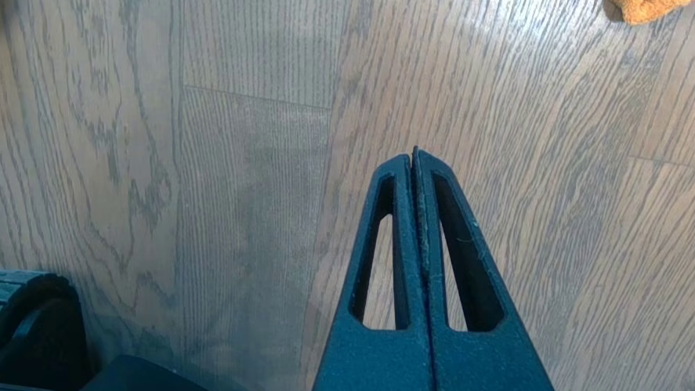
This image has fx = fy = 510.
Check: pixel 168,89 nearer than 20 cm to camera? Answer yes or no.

No.

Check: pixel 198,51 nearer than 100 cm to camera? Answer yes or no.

Yes.

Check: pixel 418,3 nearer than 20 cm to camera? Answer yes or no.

No.

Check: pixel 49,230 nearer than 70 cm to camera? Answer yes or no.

Yes.

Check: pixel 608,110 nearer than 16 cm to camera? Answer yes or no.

No.

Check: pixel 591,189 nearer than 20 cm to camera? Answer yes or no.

No.

